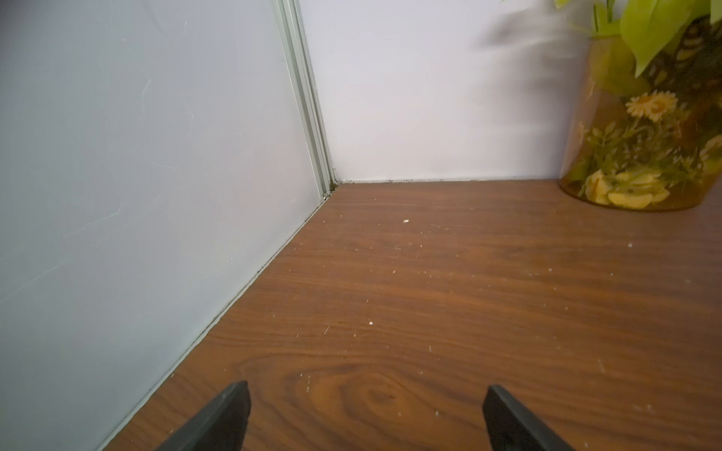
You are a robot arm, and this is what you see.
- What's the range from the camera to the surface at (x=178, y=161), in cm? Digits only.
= 27.8
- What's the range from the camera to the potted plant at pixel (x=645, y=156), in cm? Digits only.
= 28.1
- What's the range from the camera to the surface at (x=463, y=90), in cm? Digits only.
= 40.3
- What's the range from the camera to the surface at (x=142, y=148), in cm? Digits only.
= 24.7
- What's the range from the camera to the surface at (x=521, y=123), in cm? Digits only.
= 39.9
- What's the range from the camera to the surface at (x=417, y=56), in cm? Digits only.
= 40.2
